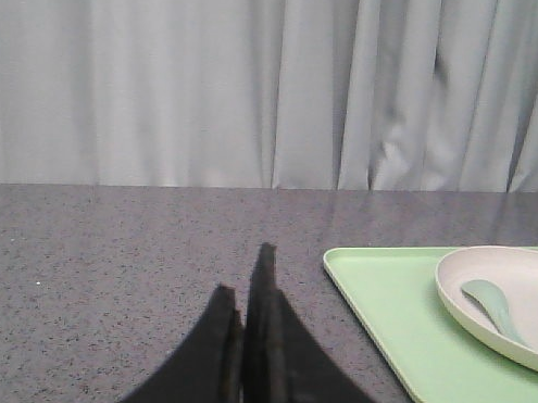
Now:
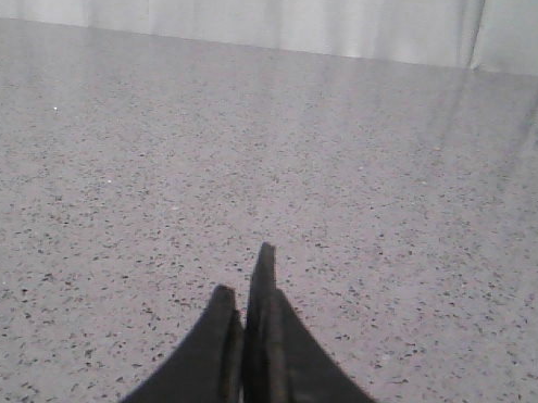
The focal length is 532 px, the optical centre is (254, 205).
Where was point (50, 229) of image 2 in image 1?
out of view
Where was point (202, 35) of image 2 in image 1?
[16, 178]
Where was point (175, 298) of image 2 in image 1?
out of view
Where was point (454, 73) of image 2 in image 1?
[259, 196]
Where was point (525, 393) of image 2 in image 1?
out of view
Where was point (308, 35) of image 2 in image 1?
[124, 170]
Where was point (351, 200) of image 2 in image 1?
hidden
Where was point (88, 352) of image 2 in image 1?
out of view
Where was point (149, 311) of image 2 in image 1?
out of view
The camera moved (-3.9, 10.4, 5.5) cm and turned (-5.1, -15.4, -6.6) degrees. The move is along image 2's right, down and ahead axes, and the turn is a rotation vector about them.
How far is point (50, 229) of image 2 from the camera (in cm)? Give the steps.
Same point in image 1: out of view, so can't triangulate
Depth by eye ≈ 27.7 cm
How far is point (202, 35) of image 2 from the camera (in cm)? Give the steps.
Same point in image 1: (16, 178)
Lens distortion: small
Corrected for the turn = (16, 178) rotated by (5.1, 15.4, 6.6) degrees = (178, 116)
Shift in y = 116 − 35 = 81 px
Pixels from centre = 116 − 205 = -89 px
Depth = (focal length × move down − pixels from centre × move ahead) ÷ shift = (532 × 10.4 − (-89) × 5.5) ÷ 81 = (5532.8 − (-489.5)) ÷ 81 = 6022.3 ÷ 81 = 74.3 cm
